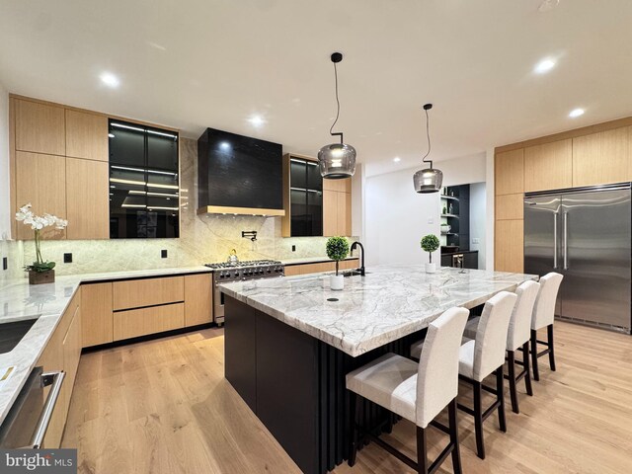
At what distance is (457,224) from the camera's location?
6941mm

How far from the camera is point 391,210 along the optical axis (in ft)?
22.6

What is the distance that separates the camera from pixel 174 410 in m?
2.16

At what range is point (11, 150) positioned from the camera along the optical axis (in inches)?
111

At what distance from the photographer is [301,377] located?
1.59 m

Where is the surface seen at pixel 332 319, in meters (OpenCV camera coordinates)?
(0.09, 0.44, 1.50)

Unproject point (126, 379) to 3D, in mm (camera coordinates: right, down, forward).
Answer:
(-1736, 1310, 2609)

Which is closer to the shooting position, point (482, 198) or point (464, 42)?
point (464, 42)

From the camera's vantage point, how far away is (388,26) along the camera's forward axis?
2.02 metres

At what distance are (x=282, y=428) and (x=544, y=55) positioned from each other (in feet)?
11.4

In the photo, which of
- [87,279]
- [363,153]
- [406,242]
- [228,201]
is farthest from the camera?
[406,242]

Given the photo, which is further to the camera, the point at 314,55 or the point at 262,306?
the point at 314,55

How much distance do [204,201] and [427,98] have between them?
3.09 metres

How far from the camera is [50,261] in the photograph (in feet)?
10.9

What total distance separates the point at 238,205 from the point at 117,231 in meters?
1.51

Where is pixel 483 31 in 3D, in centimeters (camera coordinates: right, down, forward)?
(122, -150, 207)

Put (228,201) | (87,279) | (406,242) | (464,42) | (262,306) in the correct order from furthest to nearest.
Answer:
(406,242) → (228,201) → (87,279) → (464,42) → (262,306)

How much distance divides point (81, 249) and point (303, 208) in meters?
3.22

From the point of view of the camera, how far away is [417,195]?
629cm

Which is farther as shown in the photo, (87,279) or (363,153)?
(363,153)

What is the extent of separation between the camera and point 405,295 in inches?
81.0

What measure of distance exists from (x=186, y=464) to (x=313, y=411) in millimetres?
854

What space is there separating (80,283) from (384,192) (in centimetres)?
605
